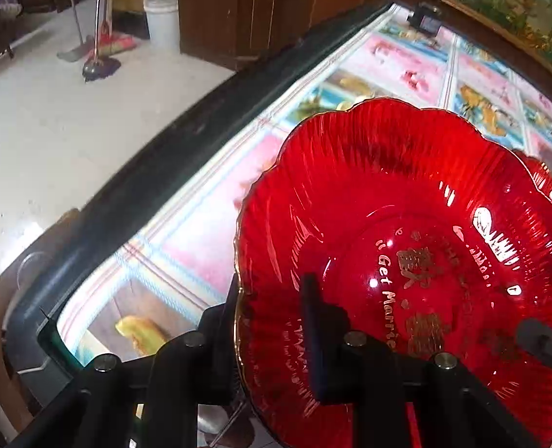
- camera-to-spot at pixel (210, 284) distance (millimetres): 166
- sensor-to-spot at pixel (302, 181) distance (millimetres): 137
- nearer the camera, the spot at pixel (215, 215) or the spot at pixel (87, 119): spot at pixel (215, 215)
- range to the spot at pixel (471, 310) (millimetres): 142
- the spot at pixel (87, 119) → the spot at pixel (302, 181) length (millimetres): 1505
- the spot at pixel (204, 88) distance from the spot at pixel (151, 361) (millimetres): 1535
